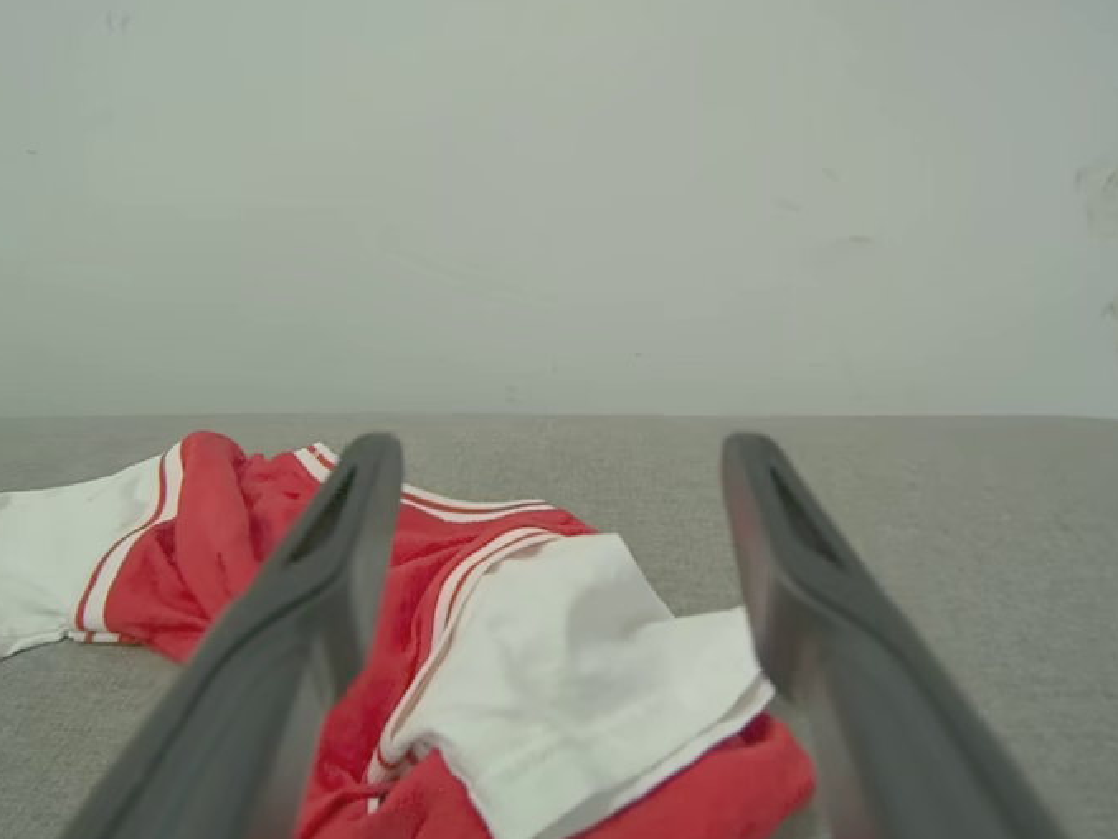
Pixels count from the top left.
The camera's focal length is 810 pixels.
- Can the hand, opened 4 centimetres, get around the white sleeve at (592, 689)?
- no
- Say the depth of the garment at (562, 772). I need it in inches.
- approximately 7.4 inches
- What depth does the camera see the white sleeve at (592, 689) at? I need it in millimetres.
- approximately 217 millimetres
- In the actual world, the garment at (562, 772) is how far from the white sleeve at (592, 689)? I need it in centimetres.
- approximately 3.3 centimetres
